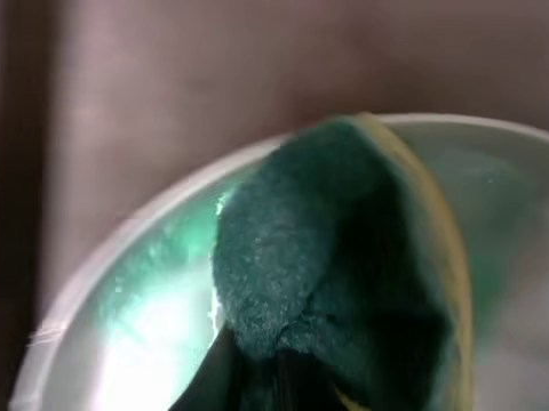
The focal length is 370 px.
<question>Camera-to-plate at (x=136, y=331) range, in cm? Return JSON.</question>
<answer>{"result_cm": 9.7}</answer>
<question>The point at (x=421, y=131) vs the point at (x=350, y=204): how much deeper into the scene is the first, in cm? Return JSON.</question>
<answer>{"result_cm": 2.2}</answer>
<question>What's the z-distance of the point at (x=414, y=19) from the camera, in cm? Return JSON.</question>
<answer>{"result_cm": 9.2}</answer>
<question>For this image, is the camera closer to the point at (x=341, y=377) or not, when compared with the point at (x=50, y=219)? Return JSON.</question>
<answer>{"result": true}</answer>
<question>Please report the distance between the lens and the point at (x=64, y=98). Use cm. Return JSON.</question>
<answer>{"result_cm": 8.9}</answer>
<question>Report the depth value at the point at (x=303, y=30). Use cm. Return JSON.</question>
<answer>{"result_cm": 9.0}</answer>
